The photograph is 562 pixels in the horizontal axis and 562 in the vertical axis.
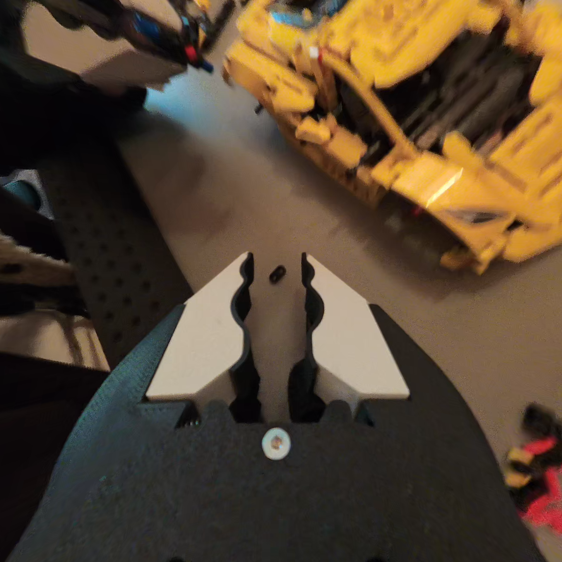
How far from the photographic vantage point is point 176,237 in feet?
0.756

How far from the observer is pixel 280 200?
20.3 centimetres

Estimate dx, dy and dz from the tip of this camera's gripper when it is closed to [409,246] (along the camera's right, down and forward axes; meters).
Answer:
(0.091, -0.009, 0.015)

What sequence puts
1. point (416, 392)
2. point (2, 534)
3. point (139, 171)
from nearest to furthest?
point (416, 392) < point (2, 534) < point (139, 171)

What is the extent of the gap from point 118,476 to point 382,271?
0.553 feet

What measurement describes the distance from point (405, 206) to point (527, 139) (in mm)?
65

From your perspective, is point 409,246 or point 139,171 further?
point 139,171

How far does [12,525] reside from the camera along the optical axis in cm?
12.3

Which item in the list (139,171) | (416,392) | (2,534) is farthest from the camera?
(139,171)

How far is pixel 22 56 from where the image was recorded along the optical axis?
5.50 inches

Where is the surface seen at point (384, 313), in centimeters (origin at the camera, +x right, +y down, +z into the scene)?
(3.9, 1.2, 8.9)

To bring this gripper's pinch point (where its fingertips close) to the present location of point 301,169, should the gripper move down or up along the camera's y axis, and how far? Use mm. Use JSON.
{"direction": "up", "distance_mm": 80}

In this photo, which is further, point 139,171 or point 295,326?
point 139,171

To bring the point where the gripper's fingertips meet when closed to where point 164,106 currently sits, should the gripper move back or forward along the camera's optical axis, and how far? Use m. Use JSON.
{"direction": "forward", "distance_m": 0.110}

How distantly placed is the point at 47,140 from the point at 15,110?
1.56 inches

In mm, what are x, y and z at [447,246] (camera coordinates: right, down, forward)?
(113, -24, 160)

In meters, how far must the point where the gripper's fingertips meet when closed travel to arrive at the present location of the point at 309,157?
0.094

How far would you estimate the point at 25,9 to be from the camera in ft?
0.425

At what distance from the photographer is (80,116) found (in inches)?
10.52

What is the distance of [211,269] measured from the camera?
21.3 cm

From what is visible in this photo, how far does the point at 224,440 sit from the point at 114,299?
219mm

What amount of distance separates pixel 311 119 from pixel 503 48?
10.4 centimetres

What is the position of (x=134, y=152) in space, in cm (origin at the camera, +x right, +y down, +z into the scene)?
(-16.6, -14.4, 26.6)

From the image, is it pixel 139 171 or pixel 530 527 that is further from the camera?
pixel 139 171

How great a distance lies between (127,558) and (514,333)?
0.196 metres

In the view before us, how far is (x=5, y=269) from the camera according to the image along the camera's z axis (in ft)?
0.658

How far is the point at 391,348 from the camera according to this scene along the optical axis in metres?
0.075
